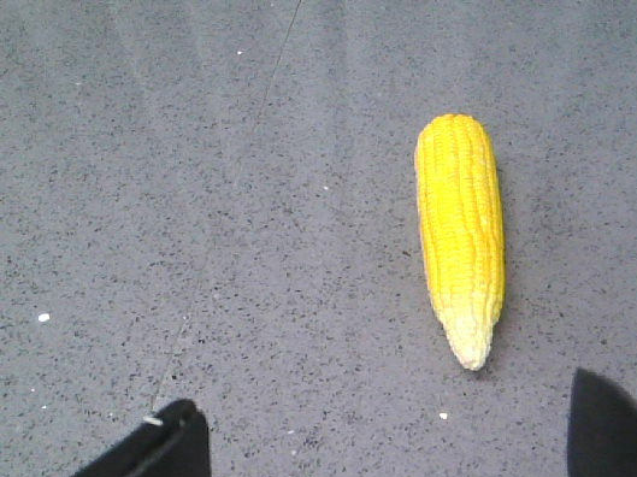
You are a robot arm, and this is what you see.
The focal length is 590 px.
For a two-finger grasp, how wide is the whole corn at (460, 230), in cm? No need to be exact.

5 centimetres.

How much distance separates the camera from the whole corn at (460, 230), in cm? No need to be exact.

33 centimetres.

